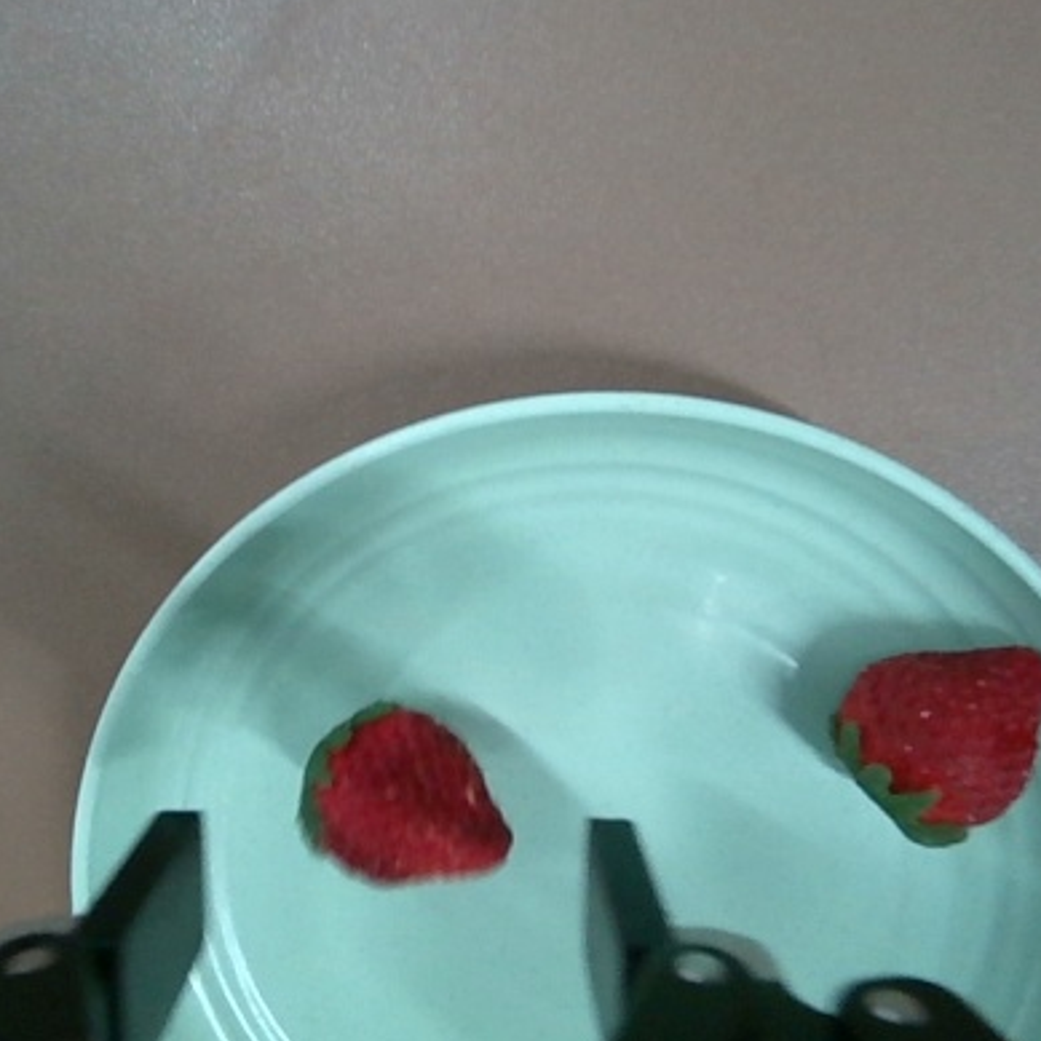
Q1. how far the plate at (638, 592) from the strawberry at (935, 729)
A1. Around 5.6 cm.

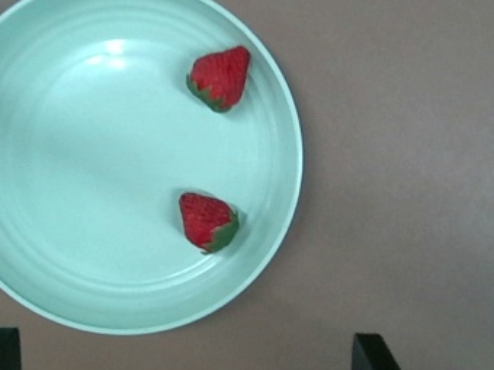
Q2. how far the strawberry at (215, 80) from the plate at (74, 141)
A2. Around 9.3 cm.

